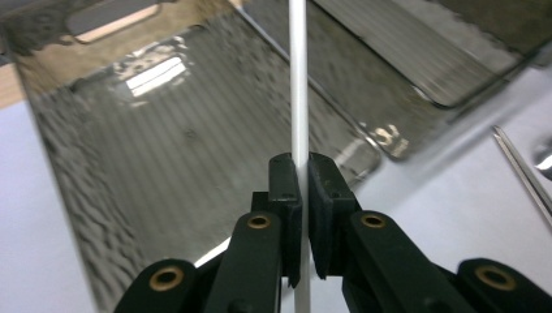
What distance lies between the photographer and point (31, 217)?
0.220 m

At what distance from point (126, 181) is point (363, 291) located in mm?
219

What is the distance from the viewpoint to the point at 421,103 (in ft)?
0.571

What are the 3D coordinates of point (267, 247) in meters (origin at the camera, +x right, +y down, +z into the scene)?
(-0.002, 0.020, 0.062)

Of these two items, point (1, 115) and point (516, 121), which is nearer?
point (516, 121)

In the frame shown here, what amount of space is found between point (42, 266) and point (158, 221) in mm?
86

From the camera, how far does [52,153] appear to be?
0.161 meters

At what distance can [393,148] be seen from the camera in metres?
0.223

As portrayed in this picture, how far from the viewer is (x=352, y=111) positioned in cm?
24.5

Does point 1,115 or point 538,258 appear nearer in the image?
point 538,258

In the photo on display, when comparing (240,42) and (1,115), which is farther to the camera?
(1,115)

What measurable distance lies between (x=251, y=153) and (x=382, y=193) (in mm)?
110

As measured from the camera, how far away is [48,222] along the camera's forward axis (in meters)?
0.217

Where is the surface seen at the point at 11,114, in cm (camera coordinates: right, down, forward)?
(-25.4, -4.1, 26.9)

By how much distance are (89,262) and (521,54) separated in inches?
13.77

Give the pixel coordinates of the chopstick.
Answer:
[298, 78]

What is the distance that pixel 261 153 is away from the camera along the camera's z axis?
0.779 feet

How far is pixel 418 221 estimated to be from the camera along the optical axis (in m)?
0.211
